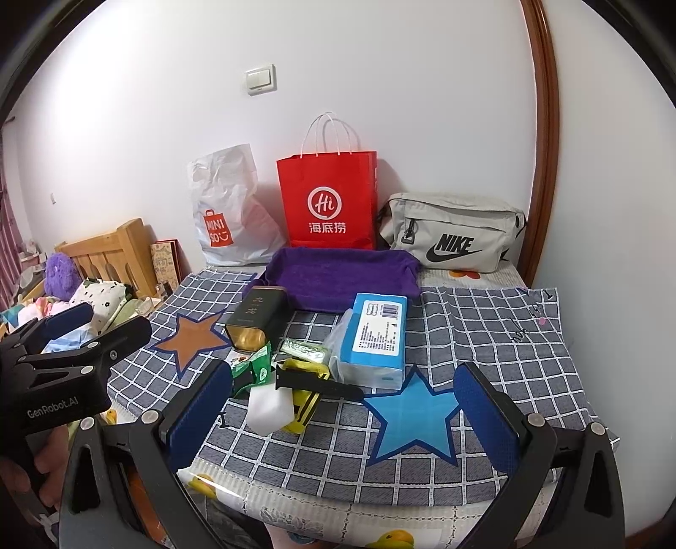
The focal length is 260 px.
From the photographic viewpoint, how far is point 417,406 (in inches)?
12.74

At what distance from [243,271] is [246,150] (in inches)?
12.53

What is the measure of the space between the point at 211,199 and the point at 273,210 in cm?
23.7

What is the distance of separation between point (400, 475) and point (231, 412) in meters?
0.248

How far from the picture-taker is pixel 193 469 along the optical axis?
241 millimetres

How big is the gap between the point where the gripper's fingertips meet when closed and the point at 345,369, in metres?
0.229

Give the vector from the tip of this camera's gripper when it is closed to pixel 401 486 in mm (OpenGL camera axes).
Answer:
(65, -192, -99)

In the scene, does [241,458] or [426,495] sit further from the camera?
[241,458]

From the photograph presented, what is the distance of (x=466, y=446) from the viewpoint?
0.258m

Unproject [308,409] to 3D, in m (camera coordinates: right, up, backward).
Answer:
(-0.043, -0.148, -0.291)

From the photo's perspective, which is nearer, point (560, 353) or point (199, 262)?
point (560, 353)

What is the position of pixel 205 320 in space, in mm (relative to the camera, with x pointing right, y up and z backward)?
(-294, -70, -498)

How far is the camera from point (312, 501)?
223 mm

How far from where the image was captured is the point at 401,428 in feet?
0.979

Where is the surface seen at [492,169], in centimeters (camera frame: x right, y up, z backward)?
(41.8, 32.9, -58.8)

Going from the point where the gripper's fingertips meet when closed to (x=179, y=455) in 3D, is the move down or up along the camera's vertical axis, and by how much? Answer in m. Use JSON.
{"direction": "down", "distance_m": 0.018}

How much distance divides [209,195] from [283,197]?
0.627 feet

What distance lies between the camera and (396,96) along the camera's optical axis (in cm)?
53.2

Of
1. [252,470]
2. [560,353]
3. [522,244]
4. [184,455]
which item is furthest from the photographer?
[522,244]

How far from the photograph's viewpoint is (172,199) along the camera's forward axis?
78.9 centimetres

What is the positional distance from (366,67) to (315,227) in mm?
467

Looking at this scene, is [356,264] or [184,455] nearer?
[184,455]

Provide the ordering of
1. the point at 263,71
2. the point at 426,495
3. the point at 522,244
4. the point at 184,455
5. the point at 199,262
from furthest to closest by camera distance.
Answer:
1. the point at 199,262
2. the point at 522,244
3. the point at 263,71
4. the point at 426,495
5. the point at 184,455

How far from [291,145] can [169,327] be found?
1.871ft

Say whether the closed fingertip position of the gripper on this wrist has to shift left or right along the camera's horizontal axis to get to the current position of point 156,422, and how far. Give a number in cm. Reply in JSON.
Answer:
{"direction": "left", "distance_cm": 6.2}

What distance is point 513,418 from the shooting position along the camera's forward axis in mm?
65

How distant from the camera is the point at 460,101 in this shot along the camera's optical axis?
50.4 centimetres
